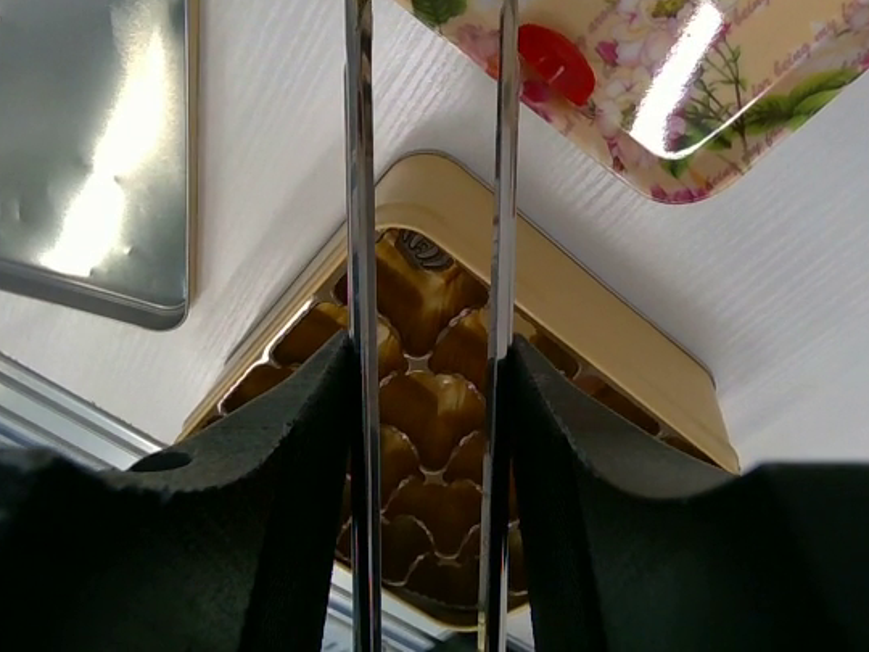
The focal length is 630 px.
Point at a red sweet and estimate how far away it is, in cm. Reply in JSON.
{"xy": [555, 61], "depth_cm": 20.7}
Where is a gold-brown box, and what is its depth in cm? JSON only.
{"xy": [440, 419], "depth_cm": 27.0}
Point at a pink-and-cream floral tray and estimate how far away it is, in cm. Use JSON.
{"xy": [697, 24], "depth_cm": 20.3}
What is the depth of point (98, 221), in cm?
28.6
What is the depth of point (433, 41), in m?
0.222
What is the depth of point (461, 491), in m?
0.280
